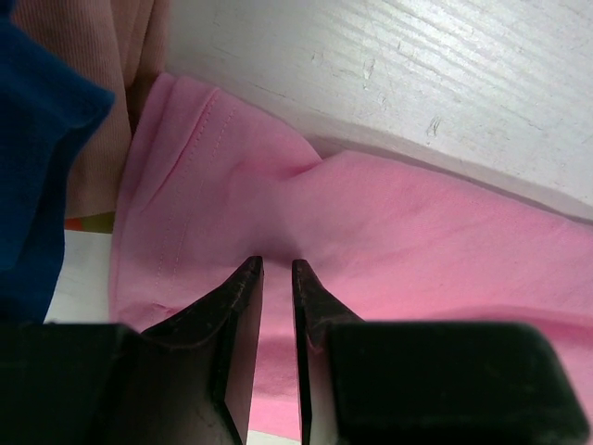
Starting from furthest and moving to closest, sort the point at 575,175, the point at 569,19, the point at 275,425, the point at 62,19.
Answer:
the point at 275,425, the point at 575,175, the point at 569,19, the point at 62,19

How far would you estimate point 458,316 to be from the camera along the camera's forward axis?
0.17 metres

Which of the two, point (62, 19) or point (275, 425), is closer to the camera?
point (62, 19)

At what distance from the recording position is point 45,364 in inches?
1.28

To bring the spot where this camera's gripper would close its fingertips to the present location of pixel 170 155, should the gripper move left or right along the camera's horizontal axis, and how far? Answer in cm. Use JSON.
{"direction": "left", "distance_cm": 3.6}

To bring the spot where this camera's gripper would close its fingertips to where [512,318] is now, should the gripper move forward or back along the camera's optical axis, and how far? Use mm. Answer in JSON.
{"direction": "forward", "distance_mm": 22}

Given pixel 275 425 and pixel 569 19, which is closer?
pixel 569 19

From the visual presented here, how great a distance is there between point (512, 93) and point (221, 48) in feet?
0.34

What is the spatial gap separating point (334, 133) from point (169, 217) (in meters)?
0.07

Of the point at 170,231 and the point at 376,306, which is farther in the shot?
the point at 376,306

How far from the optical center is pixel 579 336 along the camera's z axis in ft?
0.57

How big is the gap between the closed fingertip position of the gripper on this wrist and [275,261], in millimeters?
2

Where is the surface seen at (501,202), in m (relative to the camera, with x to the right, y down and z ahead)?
(0.083, -0.009, 0.141)

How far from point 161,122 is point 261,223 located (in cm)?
5.1

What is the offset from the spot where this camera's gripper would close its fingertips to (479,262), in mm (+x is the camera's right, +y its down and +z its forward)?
(86, -1, 3)

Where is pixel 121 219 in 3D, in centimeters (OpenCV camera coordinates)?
(-6.2, -0.3, 13.5)

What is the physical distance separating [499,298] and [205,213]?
136 millimetres

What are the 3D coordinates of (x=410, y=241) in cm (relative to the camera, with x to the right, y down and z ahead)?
(4.9, 0.6, 14.7)

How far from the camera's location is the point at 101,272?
0.17 metres

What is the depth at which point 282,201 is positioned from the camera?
5.36 inches

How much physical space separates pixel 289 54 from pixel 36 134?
0.08m

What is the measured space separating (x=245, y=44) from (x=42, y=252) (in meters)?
0.09

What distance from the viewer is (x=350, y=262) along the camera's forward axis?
0.15 m

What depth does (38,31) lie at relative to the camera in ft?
0.28

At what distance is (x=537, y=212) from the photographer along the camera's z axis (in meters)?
0.14

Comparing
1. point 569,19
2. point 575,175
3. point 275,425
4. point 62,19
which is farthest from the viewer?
point 275,425

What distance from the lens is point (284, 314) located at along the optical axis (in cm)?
16.5
